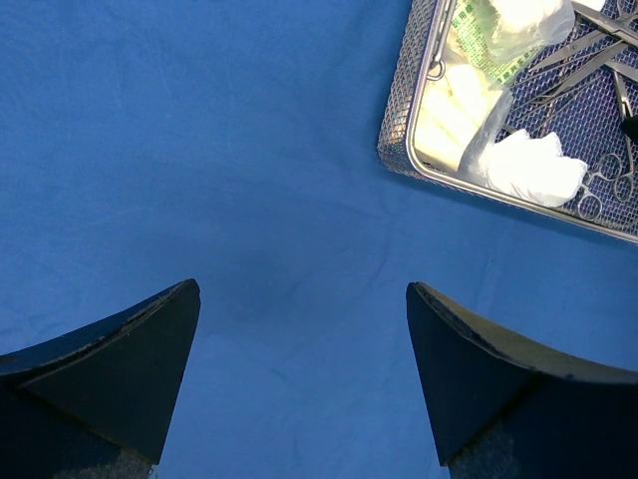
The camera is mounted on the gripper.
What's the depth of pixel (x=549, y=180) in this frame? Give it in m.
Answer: 0.357 m
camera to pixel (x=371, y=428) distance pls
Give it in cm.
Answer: 38.1 cm
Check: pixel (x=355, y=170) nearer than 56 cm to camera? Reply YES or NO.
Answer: YES
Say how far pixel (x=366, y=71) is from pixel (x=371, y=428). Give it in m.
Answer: 0.328 m
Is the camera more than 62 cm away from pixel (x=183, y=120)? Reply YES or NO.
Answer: NO
